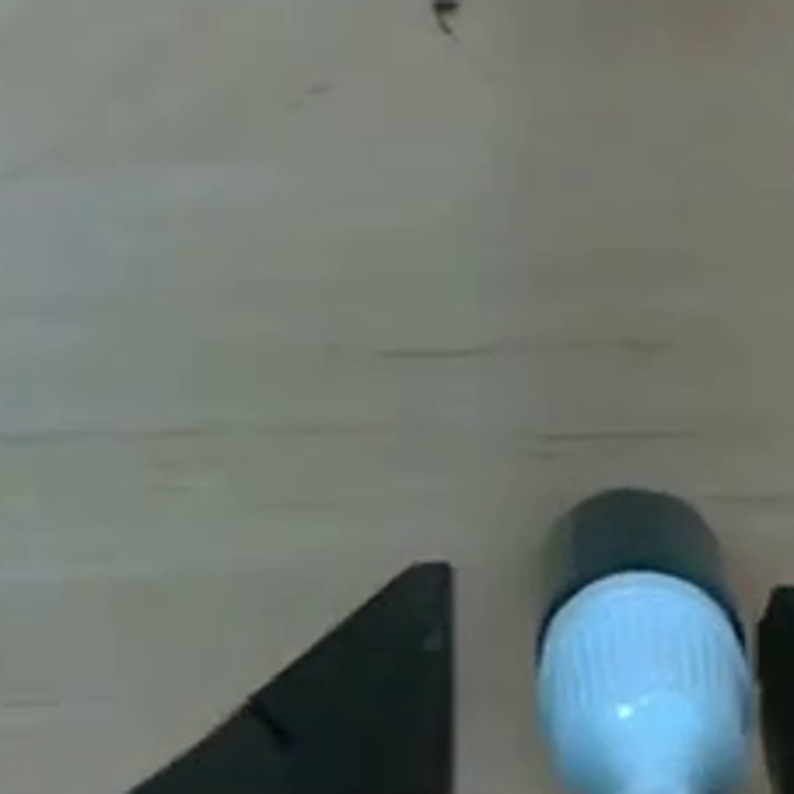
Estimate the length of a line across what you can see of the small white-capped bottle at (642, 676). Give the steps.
Real span ≈ 1.8 cm
Edge pixels: (540, 676), (746, 676)
Span in pixels = 746 − 540 = 206 px
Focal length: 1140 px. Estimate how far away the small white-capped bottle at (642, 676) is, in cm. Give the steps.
Distance = focal length × real span / span in pixels = 1140 × 1.8 / 206 = 10.0 cm
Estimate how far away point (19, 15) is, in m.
0.127
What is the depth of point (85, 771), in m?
0.148
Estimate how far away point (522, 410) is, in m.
0.139
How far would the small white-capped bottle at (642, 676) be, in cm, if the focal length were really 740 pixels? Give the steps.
Distance = focal length × real span / span in pixels = 740 × 1.8 / 206 = 6.5 cm
